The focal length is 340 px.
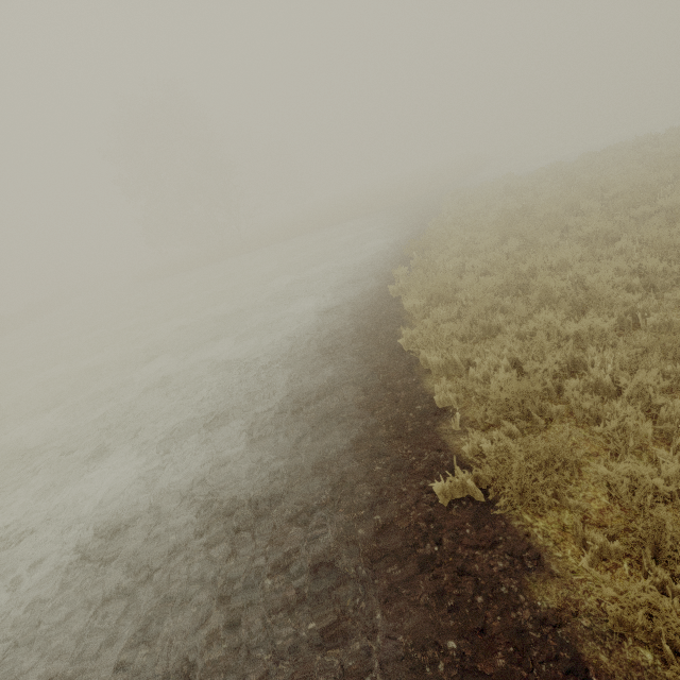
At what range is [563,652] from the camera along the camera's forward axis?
2.33 m

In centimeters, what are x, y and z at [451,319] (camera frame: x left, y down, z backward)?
(-220, -41, -675)

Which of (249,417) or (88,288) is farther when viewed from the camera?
(88,288)

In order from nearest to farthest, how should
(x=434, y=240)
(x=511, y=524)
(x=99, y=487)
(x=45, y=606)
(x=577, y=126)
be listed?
(x=511, y=524) < (x=45, y=606) < (x=99, y=487) < (x=434, y=240) < (x=577, y=126)

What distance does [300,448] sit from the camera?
16.6ft

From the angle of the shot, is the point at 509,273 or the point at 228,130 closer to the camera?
the point at 509,273

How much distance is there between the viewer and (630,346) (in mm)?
4078

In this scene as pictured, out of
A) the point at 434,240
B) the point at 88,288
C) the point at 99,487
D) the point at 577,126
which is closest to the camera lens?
the point at 99,487

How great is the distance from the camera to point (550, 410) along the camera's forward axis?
4023mm

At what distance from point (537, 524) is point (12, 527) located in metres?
7.88

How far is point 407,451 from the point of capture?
14.3ft

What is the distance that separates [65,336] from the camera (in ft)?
72.5

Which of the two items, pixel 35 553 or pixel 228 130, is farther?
pixel 228 130

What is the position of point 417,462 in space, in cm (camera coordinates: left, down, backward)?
(-94, 149, -414)

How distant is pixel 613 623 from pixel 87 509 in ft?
22.2

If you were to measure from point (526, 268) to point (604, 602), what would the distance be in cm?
571

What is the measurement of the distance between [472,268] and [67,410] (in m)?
12.0

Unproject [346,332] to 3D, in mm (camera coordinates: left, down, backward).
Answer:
(-168, -194, -8266)

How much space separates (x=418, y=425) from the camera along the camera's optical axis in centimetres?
469

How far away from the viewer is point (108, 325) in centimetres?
2069

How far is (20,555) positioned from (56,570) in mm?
1071
